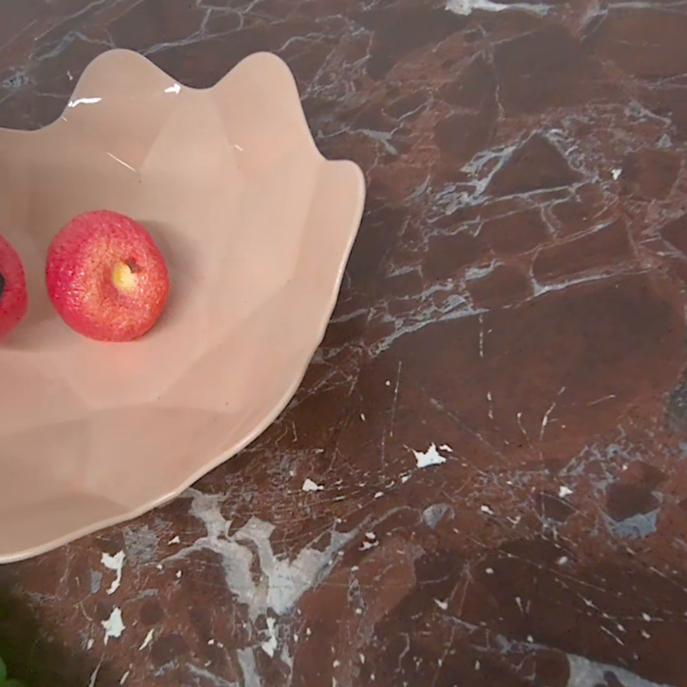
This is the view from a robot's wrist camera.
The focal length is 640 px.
Is the apple @ (107, 270) narrow enough for the robot's fingers, which open to 8 centimeters? True or false?
True.

The apple @ (107, 270) needs to end up where the fruit bowl @ (25, 440) is; how far left/right, up/down and forward/back should it go by the camera's axes? I need it in centimetres. Round it.
Left: 4 centimeters, down: 7 centimeters and back: 0 centimeters.

